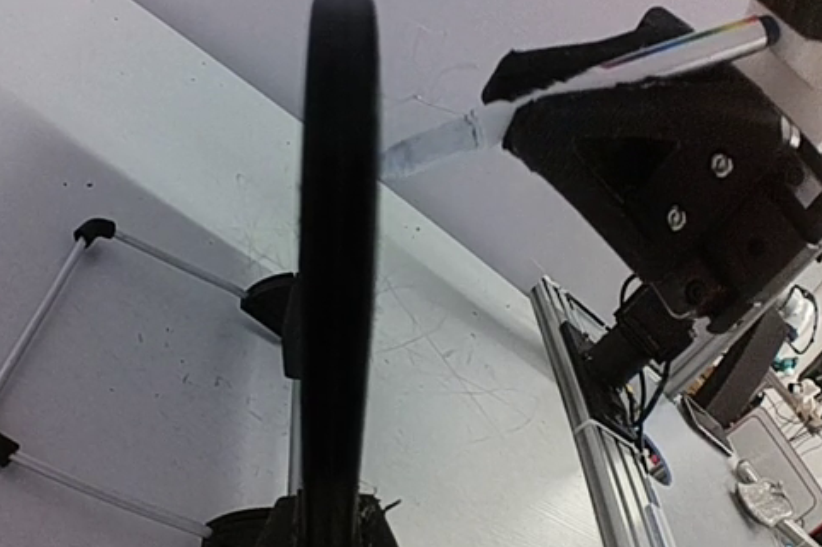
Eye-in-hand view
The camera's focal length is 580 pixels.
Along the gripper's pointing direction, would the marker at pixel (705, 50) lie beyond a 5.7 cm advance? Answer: Yes
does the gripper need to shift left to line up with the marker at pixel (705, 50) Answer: No
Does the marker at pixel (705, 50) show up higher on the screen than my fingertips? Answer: Yes
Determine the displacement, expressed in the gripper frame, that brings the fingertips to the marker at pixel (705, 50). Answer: 10.2 cm to the right, then 7.2 cm up, then 7.8 cm forward
